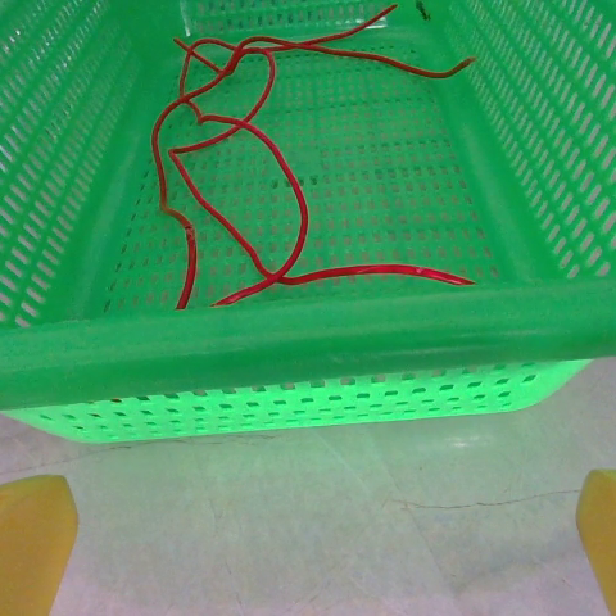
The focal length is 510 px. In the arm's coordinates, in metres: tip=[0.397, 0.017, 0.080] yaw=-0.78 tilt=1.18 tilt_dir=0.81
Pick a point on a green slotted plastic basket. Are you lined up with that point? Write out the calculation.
Green slotted plastic basket: at (297, 334)
Going straight down, the gripper lands at: (341, 590)
Gap right in the image ≈ -0.003 m
Gap up in the image ≈ 0.016 m
Image right, in the arm's axes = (cos(yaw), sin(yaw)) = (cos(-0.78), sin(-0.78)) = (0.711, -0.703)
Image up, in the arm's axes = (-sin(yaw), cos(yaw)) = (0.703, 0.711)
Move = gap right × image right + gap up × image up = -0.003 × (0.711, -0.703) + 0.016 × (0.703, 0.711) = (0.009, 0.013) m
New position = tip + move = (0.397, 0.017) + (0.009, 0.013) = (0.406, 0.030) m
Distance to move = √(0.009² + 0.013²) = 0.016 m
Lined up (within 0.02 m)? 0.016 < 0.02, so yes
